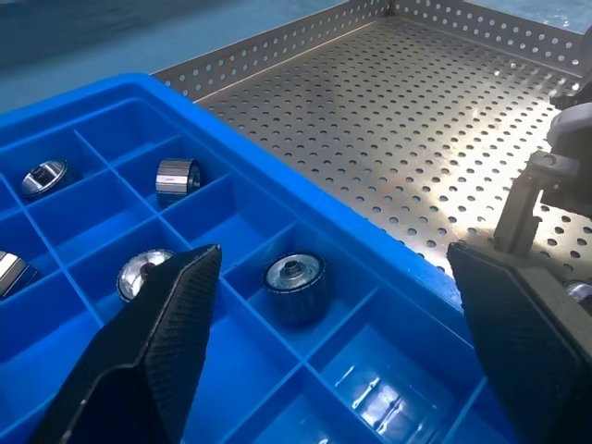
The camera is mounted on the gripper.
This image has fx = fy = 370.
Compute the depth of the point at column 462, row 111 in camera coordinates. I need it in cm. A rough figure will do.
36 cm
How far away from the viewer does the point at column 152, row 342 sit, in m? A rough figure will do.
0.06 m
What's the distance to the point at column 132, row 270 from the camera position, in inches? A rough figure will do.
7 in
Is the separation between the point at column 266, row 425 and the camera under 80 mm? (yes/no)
No
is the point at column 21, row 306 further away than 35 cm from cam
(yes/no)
No
